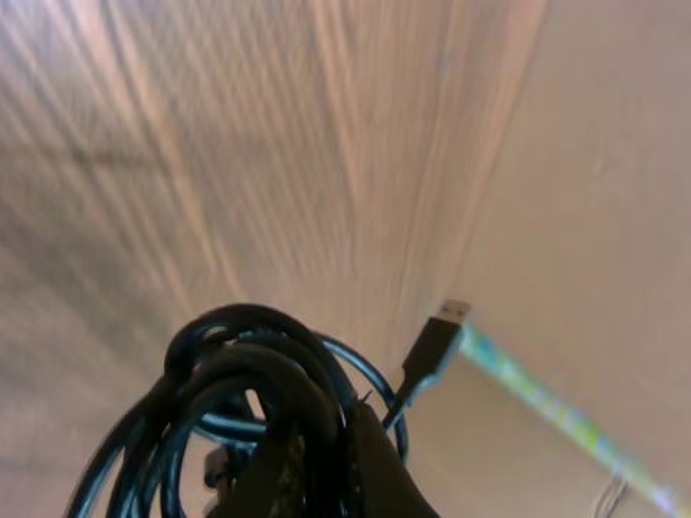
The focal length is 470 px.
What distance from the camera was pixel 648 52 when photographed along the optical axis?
402mm

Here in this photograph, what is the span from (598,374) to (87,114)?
2.521 feet

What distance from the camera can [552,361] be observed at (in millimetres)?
791

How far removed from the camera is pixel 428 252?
625 mm

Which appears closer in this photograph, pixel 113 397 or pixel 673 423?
pixel 113 397

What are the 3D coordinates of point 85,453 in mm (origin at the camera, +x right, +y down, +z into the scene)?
(-180, 136, 318)

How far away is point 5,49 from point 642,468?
99.5 centimetres

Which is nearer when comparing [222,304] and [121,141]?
[121,141]

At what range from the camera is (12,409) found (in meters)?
0.24

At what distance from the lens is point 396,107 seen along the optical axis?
0.34 metres

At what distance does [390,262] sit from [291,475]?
47.7 centimetres

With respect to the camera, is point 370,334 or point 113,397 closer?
point 113,397

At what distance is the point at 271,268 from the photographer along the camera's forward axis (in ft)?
1.16

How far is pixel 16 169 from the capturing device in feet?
0.56

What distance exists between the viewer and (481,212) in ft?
2.21

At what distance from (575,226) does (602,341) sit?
8.03 inches

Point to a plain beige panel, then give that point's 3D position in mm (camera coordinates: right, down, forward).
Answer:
(651,171), at (303, -86, 468)

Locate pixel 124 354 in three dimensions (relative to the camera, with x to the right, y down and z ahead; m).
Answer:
(-0.137, 0.059, 0.286)
